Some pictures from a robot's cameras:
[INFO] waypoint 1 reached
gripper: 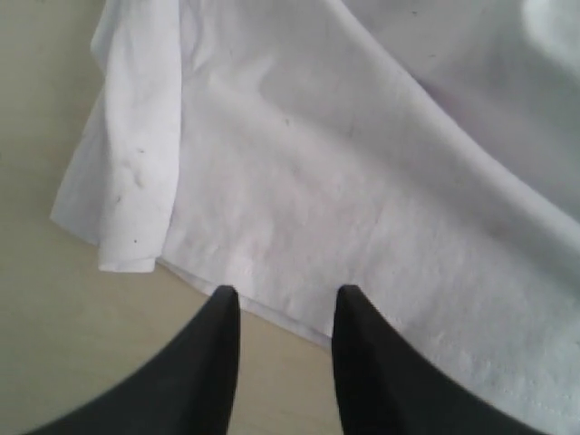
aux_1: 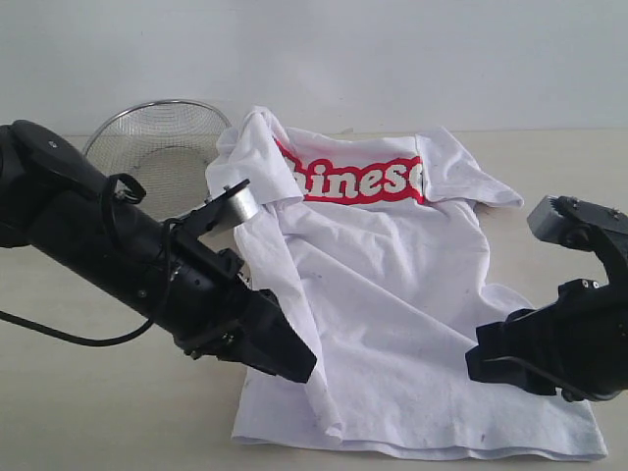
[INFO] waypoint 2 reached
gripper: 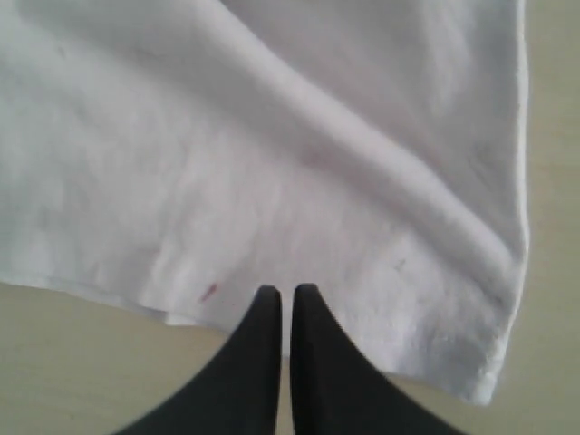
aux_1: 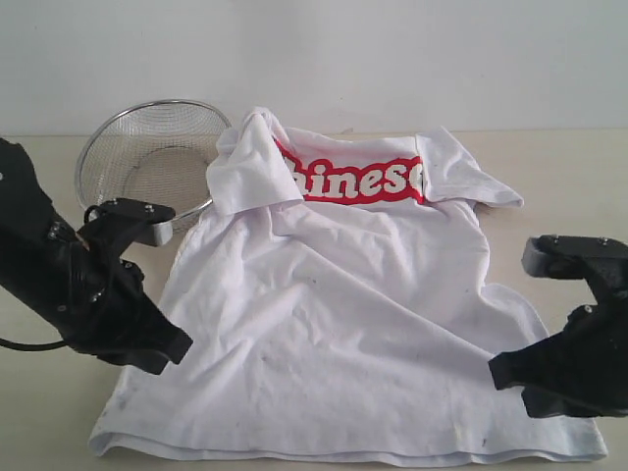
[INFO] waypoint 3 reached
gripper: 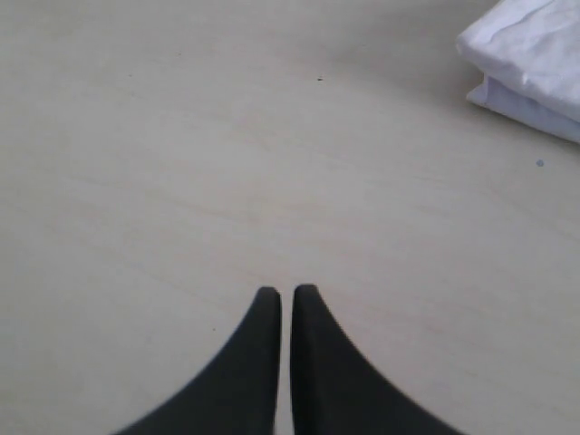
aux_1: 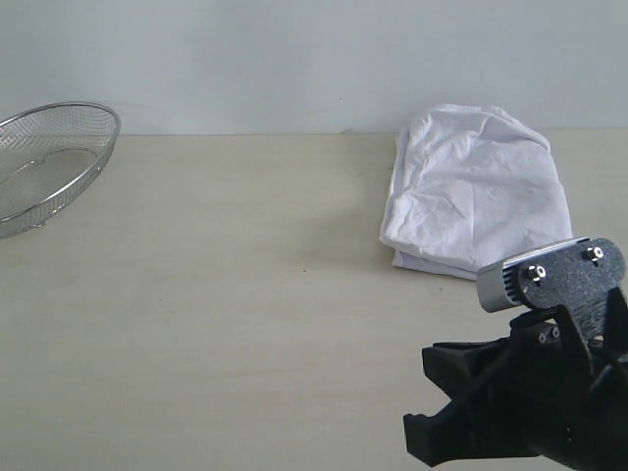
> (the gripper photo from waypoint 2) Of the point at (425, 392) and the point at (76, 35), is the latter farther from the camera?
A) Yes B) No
A
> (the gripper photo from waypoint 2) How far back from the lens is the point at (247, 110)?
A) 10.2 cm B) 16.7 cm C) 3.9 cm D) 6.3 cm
B
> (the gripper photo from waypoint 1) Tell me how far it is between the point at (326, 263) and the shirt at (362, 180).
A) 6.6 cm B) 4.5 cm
B
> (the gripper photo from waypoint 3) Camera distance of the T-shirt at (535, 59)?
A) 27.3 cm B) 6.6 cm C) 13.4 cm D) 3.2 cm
A
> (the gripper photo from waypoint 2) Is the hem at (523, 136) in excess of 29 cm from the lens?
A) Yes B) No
B
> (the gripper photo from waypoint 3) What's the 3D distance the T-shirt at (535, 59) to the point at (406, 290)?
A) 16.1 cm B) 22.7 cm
A
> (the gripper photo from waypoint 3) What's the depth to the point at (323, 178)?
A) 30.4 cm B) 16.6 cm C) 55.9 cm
A
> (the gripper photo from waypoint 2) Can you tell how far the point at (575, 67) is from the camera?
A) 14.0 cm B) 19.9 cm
A
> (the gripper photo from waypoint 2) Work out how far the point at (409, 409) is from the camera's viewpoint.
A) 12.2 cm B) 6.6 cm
B
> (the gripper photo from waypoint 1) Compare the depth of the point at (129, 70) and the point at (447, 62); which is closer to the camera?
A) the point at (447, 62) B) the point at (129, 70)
A
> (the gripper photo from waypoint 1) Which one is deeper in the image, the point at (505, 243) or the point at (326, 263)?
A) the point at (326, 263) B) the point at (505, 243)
A
